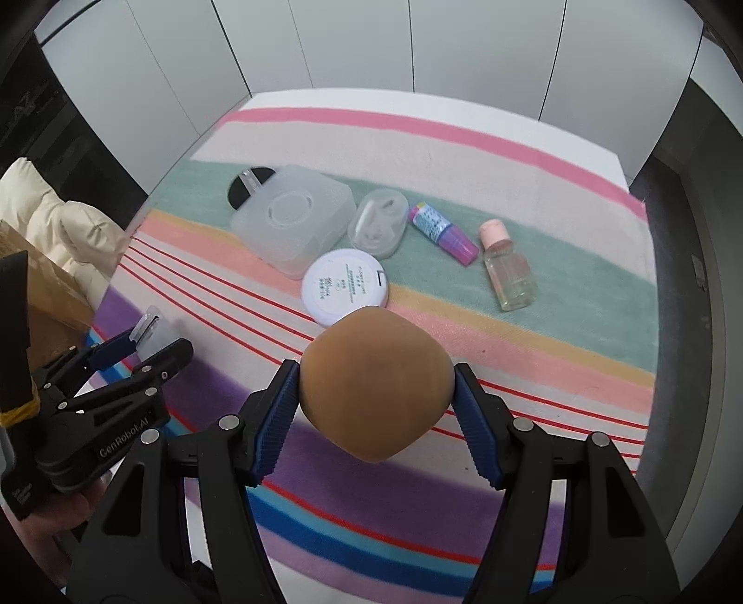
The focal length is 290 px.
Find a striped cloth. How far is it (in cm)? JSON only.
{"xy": [534, 335], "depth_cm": 17.0}
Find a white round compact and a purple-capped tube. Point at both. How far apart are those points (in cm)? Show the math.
White round compact: at (344, 286), depth ≈ 18.2 cm
Purple-capped tube: at (444, 230), depth ≈ 19.0 cm
Gap in the image plane ≈ 7.8 cm
Depth gap = 19.0 − 18.2 = 0.8 cm
Straight-line distance = √(gap in the image plane² + depth gap²) = √(7.8² + 0.8²) = 7.8 cm
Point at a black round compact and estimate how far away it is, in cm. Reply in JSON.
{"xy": [246, 186], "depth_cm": 23.6}
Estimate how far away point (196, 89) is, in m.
0.859
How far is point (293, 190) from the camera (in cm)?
21.1
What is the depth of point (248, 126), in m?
0.311
